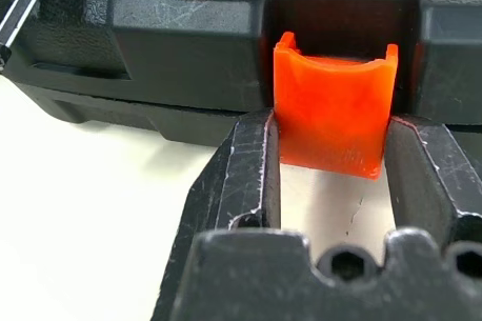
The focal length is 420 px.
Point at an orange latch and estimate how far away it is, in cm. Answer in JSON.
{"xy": [330, 101], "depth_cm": 9.9}
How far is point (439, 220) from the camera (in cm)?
6.8
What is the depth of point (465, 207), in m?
0.06
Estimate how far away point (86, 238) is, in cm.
13.6
